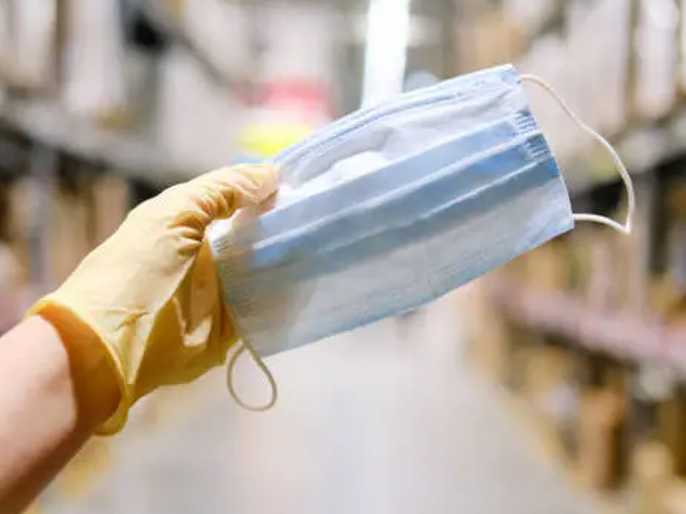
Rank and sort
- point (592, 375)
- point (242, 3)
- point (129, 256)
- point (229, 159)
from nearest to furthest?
point (129, 256) → point (592, 375) → point (229, 159) → point (242, 3)

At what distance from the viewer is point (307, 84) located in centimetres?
971

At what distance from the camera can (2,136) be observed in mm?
3781

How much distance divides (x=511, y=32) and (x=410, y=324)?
480cm

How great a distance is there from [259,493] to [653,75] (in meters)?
1.88

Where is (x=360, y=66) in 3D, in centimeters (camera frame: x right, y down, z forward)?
(23, -246, 1324)

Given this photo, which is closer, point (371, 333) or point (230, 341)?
point (230, 341)

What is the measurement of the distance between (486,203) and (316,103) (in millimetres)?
8717

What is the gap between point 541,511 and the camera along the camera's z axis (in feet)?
10.8

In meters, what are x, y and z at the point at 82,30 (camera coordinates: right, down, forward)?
(-0.88, -0.77, 3.49)

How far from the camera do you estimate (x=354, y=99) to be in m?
13.1

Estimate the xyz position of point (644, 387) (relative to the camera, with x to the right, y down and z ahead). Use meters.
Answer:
(0.95, 0.41, 3.20)

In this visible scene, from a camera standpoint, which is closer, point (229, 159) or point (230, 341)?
point (230, 341)

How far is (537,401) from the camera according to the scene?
4963 millimetres

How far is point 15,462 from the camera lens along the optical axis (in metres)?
0.82

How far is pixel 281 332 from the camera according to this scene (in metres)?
1.04

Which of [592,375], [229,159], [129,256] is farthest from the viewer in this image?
[229,159]

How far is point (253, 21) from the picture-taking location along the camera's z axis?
951 cm

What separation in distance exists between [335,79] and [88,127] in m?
9.31

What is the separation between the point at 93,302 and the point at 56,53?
8.38 feet

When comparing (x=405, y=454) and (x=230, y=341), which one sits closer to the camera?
(x=230, y=341)

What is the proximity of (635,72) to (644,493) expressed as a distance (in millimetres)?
1242

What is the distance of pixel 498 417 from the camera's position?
198 inches
